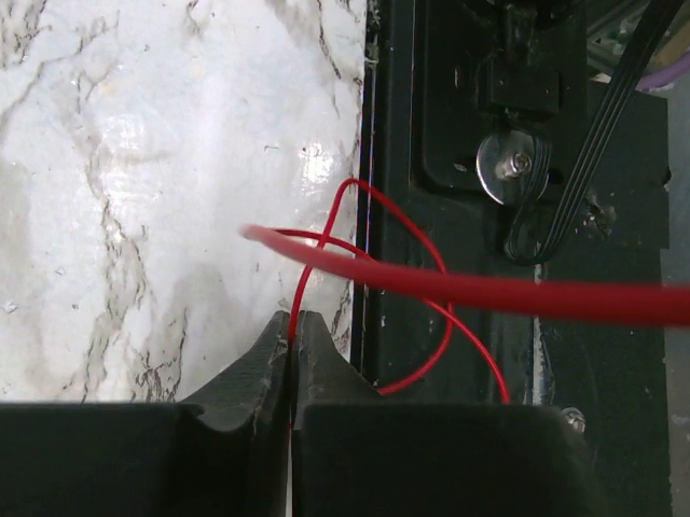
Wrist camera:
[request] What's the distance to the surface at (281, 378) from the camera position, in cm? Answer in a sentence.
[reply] Along the camera's viewing axis, the surface at (281, 378) is 9.2 cm out.
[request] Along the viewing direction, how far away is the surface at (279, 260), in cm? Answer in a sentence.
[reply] The surface at (279, 260) sits 15.5 cm from the camera.
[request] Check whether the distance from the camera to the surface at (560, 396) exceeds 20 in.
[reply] Nope
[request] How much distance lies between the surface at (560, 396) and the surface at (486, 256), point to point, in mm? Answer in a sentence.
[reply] A straight line from the surface at (560, 396) to the surface at (486, 256) would be 58 mm long.
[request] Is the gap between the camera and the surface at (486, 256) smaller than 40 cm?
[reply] Yep
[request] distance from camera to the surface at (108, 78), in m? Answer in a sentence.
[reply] Along the camera's viewing axis, the surface at (108, 78) is 0.146 m out.
